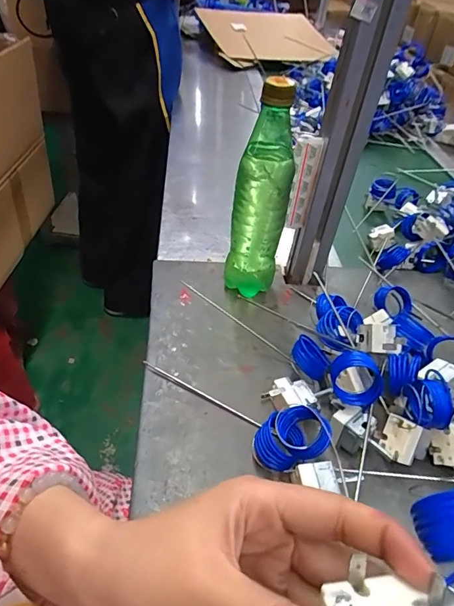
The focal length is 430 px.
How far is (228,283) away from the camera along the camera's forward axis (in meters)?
0.534

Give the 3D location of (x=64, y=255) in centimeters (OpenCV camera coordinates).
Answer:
(-65.3, -19.0, 170.3)

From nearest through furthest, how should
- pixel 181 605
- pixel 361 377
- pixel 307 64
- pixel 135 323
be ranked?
pixel 181 605, pixel 361 377, pixel 307 64, pixel 135 323

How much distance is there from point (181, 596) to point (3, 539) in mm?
125

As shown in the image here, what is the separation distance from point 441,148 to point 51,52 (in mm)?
1141

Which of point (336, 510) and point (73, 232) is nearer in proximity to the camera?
point (336, 510)

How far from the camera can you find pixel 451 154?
3.432ft

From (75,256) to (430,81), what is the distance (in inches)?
51.71

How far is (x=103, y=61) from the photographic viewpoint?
1.004 meters

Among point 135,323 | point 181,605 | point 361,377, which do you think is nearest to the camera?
point 181,605

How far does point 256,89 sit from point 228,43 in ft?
0.679

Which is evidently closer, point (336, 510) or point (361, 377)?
point (336, 510)

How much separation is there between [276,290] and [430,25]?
1.997 m

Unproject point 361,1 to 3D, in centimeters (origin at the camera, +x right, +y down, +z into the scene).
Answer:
(11.6, -25.9, 36.9)

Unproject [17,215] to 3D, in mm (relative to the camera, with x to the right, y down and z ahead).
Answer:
(-453, -187, 918)

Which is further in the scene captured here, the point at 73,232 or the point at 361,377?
the point at 73,232

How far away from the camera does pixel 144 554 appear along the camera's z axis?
167mm

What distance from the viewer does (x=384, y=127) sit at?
3.282 feet

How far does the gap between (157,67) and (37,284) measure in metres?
1.051

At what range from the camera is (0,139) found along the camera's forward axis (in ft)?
2.977

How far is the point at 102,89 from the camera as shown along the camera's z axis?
3.478 ft

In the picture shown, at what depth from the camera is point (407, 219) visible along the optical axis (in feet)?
2.281

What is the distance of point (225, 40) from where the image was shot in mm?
1324
